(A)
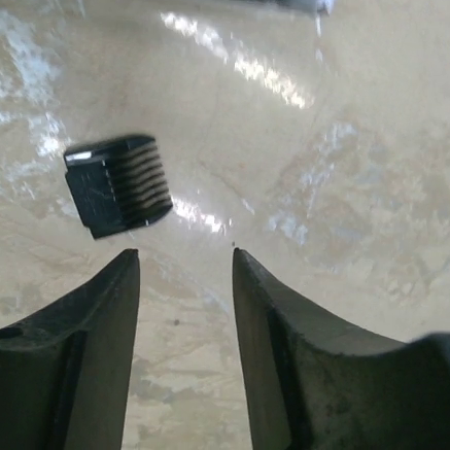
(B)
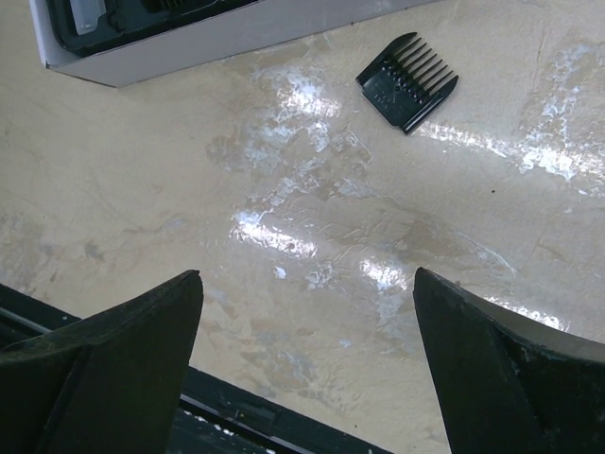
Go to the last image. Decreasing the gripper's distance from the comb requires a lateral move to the right.
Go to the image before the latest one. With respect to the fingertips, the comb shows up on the left side of the frame.
